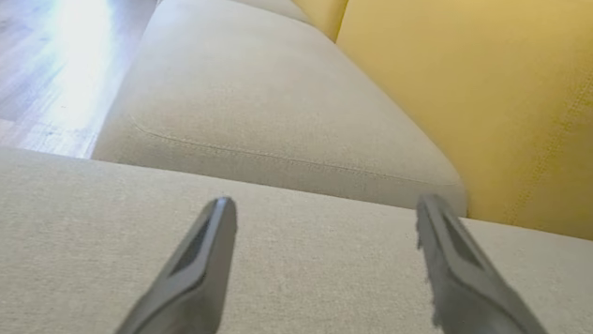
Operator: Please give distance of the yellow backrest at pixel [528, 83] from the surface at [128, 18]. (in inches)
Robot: Taking depth into account, the yellow backrest at pixel [528, 83] and the surface at [128, 18] are 86.6 inches apart.
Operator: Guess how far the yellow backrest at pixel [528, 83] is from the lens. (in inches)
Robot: The distance from the camera to the yellow backrest at pixel [528, 83] is 27.5 inches.
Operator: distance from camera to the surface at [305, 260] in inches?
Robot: The camera depth at the surface at [305, 260] is 13.8 inches.
